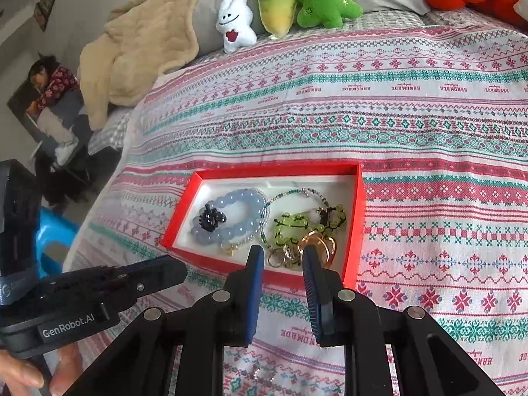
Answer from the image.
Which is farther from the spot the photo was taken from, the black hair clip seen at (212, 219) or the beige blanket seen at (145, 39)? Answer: the beige blanket
